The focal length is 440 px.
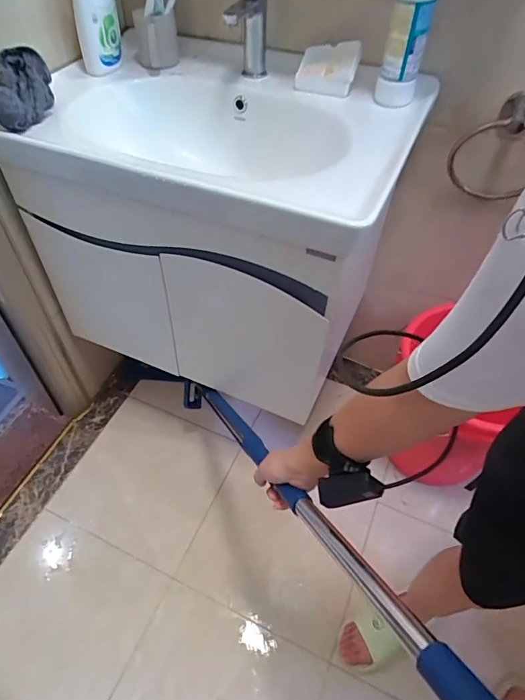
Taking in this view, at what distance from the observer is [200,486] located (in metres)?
1.176

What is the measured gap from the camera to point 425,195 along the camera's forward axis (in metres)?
0.908

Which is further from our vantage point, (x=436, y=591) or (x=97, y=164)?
(x=436, y=591)

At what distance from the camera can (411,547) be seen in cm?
106.1

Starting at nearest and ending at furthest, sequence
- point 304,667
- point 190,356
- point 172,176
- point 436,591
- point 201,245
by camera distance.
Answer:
point 172,176
point 201,245
point 436,591
point 304,667
point 190,356

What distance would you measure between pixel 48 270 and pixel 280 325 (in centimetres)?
68.3

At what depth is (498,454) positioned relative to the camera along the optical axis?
2.067 ft

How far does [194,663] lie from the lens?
90.0 cm

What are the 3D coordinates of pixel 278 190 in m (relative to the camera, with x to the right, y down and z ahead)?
(0.020, -0.217, 0.618)

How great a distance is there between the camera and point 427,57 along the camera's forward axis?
766 mm

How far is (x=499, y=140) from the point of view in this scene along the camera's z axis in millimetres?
864

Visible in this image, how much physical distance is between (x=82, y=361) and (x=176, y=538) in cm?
55.4

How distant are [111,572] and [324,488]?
78.6cm

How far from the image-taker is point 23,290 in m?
1.002

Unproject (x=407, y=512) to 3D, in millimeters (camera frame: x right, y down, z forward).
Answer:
(359, 412, 1111)

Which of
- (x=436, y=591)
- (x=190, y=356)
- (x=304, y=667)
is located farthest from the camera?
(x=190, y=356)

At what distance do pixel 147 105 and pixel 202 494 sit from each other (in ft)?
3.042

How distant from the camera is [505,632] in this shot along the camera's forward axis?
2.892ft

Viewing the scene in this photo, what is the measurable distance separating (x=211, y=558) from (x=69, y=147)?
2.869ft

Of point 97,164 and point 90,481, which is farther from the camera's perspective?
point 90,481

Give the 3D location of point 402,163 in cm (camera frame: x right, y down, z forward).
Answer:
(20.0, -26.8, 66.5)

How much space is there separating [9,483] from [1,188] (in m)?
0.770

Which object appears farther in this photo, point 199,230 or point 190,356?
point 190,356
